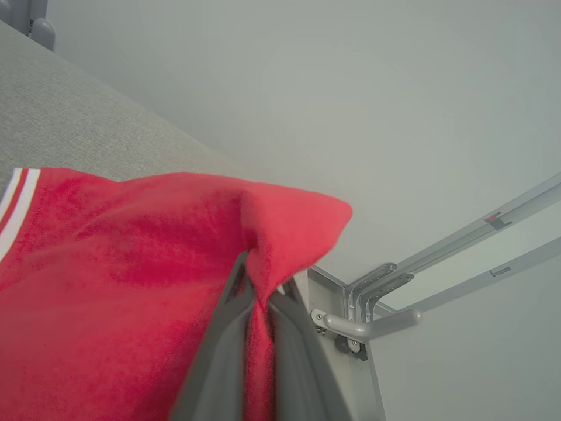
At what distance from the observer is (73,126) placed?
0.251m

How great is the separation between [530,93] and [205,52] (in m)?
0.580

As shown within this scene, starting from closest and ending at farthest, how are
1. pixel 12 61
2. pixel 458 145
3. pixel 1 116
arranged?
1. pixel 1 116
2. pixel 12 61
3. pixel 458 145

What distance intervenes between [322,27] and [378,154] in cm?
26.9

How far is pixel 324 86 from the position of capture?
57.0cm

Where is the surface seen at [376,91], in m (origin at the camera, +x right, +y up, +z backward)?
(0.179, 0.223, -0.557)

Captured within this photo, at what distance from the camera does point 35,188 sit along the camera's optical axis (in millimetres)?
182

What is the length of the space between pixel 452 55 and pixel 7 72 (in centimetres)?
60.6

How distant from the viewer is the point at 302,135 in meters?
0.638

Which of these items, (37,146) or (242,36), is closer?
(37,146)

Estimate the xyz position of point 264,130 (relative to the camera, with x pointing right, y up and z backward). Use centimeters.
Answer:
(-3.7, 17.8, -64.2)

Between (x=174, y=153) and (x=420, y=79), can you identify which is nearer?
(x=174, y=153)

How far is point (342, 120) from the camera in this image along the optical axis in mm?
598

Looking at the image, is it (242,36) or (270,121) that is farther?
(270,121)

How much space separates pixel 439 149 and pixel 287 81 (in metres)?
0.334

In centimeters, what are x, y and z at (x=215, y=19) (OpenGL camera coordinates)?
(-11.4, 33.9, -49.8)

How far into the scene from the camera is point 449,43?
1.585ft

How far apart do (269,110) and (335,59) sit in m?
0.159

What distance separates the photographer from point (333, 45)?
523 millimetres

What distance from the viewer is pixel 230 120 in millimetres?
633

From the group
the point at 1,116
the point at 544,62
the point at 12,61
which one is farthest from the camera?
the point at 544,62

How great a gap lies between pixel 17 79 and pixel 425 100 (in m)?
0.597

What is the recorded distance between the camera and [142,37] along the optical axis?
1.695 feet
